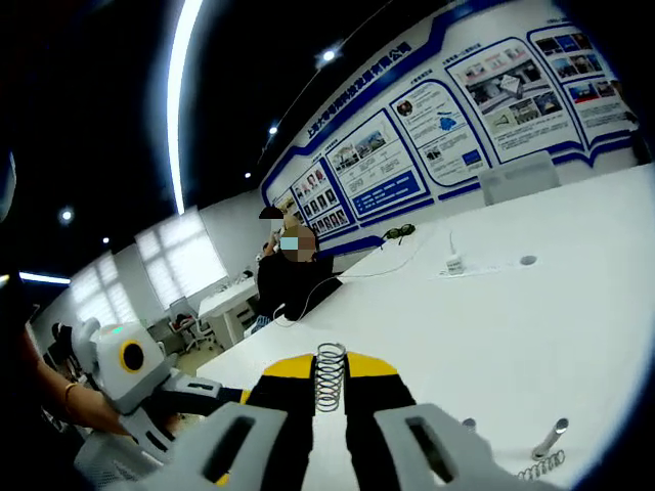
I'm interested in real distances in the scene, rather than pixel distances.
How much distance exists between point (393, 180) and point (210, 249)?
379.3 cm

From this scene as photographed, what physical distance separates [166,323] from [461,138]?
551.3 centimetres

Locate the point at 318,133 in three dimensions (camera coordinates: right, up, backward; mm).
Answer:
(-183, 1716, -2752)

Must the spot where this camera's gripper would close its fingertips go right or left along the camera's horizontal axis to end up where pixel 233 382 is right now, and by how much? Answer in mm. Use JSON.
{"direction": "left", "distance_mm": 225}

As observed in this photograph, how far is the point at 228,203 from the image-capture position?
14.422ft

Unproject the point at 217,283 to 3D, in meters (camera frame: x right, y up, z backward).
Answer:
(-2.385, -0.649, -4.026)

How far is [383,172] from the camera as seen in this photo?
93.47 inches

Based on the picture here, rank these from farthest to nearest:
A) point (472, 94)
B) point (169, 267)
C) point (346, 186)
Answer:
point (169, 267) > point (346, 186) > point (472, 94)

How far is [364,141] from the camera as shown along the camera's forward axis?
2.33 meters

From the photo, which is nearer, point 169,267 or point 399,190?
point 399,190

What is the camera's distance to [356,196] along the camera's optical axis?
285.6cm

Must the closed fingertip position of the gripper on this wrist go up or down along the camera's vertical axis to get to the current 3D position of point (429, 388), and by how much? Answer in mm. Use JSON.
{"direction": "down", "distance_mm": 98}

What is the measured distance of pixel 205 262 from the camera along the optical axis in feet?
12.95

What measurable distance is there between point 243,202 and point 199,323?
2.94 m

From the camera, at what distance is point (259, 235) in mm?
4693

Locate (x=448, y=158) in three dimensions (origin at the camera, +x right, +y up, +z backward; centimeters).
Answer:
(114.7, 92.9, -173.3)

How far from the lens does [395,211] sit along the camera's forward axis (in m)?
2.52

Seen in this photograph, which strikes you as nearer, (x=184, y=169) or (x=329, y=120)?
(x=329, y=120)

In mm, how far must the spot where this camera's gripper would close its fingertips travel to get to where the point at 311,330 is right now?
405

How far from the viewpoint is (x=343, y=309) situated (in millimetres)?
547

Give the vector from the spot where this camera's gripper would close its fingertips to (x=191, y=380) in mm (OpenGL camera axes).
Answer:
(-142, -64, -26)

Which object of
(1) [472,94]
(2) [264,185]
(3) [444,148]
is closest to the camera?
(1) [472,94]

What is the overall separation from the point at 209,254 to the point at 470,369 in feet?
15.48

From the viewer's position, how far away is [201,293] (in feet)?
12.48

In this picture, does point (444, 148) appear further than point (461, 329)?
Yes

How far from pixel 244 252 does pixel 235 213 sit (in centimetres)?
91.4

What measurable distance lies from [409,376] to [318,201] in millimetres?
3397
